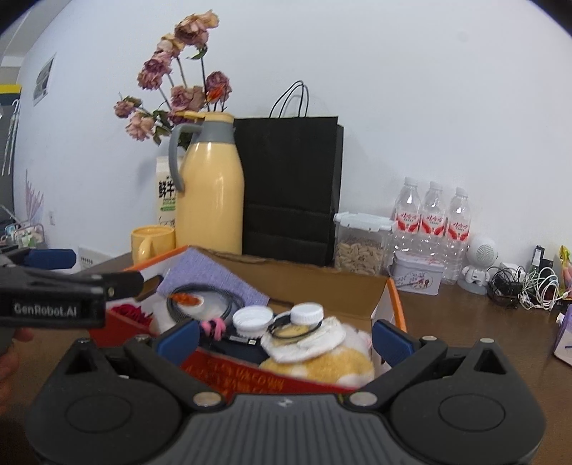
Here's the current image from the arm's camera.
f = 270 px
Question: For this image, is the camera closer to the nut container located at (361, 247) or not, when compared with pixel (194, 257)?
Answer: No

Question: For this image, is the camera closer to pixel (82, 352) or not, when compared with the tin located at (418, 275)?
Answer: Yes

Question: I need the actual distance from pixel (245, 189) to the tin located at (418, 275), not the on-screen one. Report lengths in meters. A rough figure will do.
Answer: ~0.42 m

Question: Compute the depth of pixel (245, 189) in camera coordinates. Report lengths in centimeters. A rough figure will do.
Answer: Looks like 59 cm.

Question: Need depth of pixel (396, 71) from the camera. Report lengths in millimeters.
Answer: It's about 490 mm away.

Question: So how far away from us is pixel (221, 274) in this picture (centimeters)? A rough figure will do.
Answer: 37 cm from the camera.

